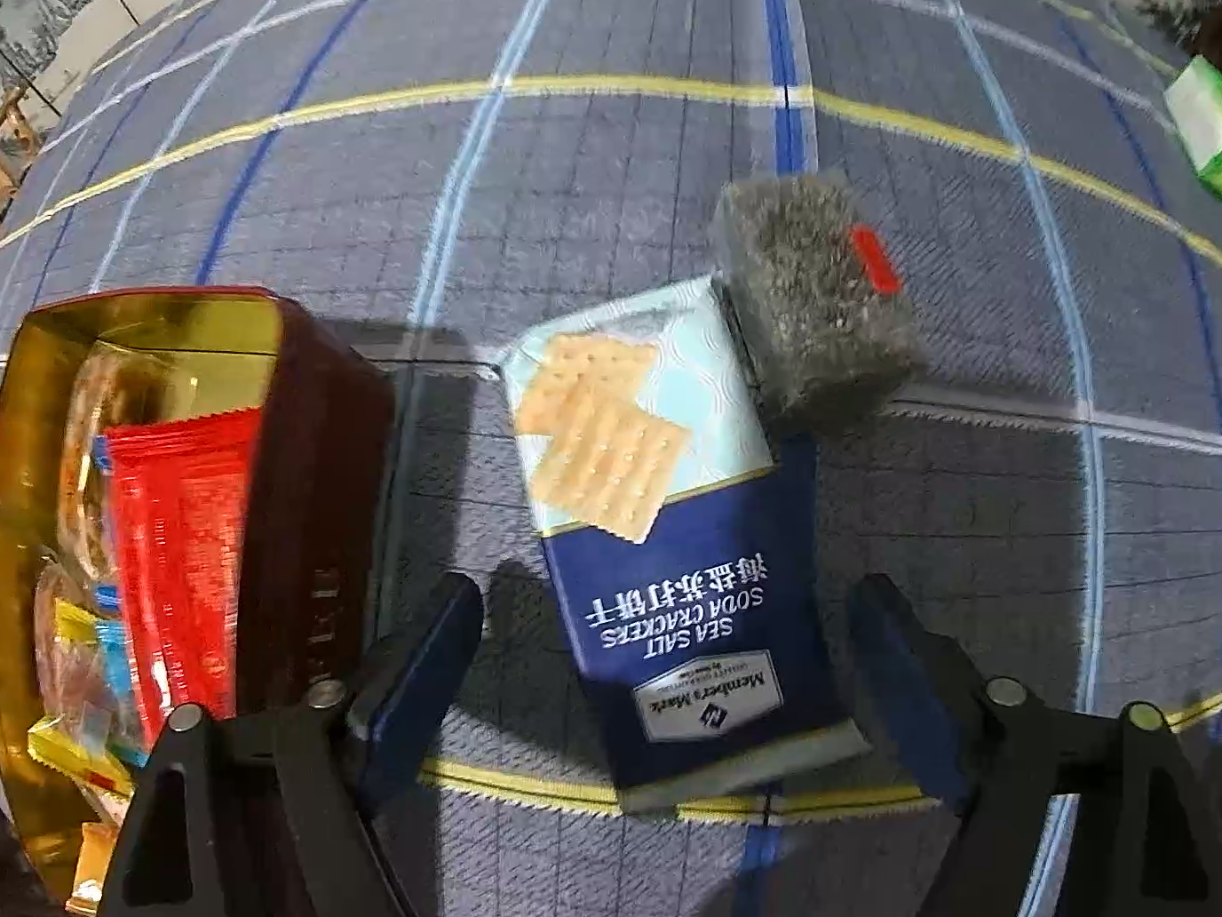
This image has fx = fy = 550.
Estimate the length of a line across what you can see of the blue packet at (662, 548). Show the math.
Physical size ≈ 6.2 cm
Opposite edges: (552, 579), (812, 507)
Apparent size = √((812 - 552)² + (579 - 507)²) = 270 px
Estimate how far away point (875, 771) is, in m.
0.117
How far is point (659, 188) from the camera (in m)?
0.160
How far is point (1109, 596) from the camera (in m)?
0.128
